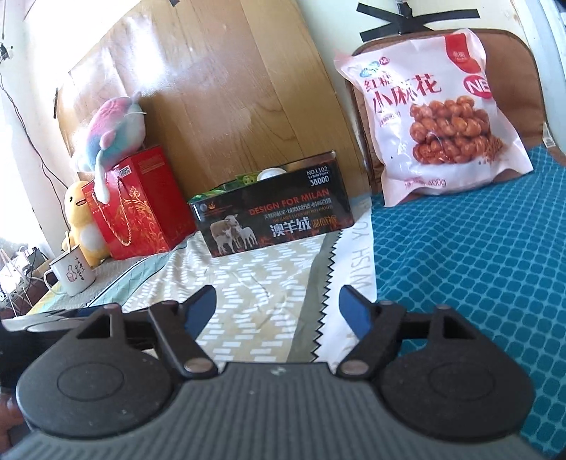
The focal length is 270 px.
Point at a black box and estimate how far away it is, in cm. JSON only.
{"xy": [305, 202], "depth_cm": 30.5}
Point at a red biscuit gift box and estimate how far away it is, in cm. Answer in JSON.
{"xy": [146, 218], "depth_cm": 46.0}
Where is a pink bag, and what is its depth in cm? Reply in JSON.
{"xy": [441, 134], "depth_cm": 24.3}
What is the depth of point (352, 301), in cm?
11.2
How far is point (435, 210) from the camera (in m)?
0.237
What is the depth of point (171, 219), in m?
0.492
